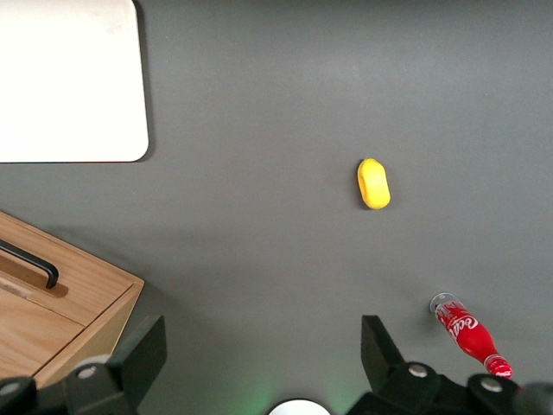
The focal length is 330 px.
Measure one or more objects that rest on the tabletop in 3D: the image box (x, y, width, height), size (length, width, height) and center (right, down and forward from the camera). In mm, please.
1. yellow mango: [358, 158, 33, 51], [80, 43, 53], [158, -41, 552] mm

